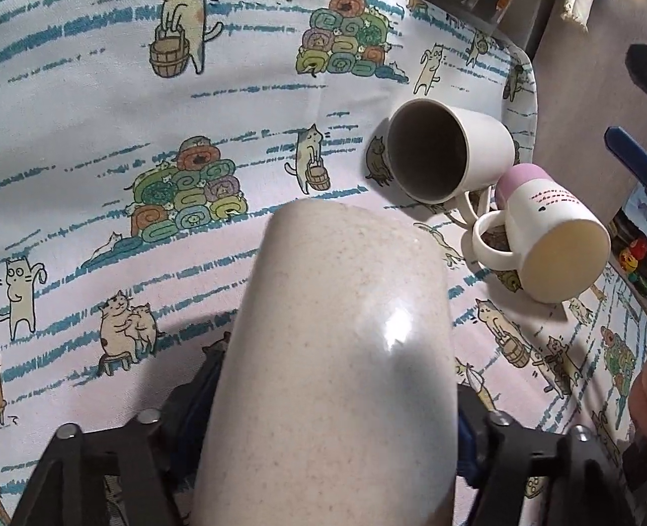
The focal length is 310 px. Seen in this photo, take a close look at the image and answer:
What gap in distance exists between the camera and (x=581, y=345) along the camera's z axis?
0.574ft

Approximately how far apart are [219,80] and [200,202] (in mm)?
77

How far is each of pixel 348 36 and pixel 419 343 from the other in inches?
6.91

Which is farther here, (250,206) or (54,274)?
(250,206)

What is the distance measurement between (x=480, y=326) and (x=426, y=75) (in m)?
0.204

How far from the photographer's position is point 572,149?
0.921 feet

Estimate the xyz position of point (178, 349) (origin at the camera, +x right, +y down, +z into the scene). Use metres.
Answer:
(-0.065, 0.038, 0.123)

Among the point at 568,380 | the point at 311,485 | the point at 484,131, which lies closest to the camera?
the point at 311,485

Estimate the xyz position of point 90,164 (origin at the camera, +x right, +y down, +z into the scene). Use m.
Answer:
(-0.113, -0.049, 0.113)

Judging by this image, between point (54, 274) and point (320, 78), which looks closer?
point (54, 274)

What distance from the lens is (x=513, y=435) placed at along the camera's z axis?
6.3 cm

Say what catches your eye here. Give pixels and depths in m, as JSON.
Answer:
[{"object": "white mug", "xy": [449, 153], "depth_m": 0.252}, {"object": "cat-print tablecloth", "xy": [71, 138], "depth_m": 0.097}, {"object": "speckled beige cup", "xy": [333, 390], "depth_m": 0.063}, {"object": "pink-bottomed mug", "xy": [549, 234], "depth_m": 0.161}]

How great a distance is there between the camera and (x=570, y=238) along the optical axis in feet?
0.521

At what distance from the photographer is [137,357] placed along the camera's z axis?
115 mm

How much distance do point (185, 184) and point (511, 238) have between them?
0.228m

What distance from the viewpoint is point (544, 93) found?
0.280 meters

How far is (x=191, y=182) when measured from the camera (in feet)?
0.552

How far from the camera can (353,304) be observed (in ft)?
0.245
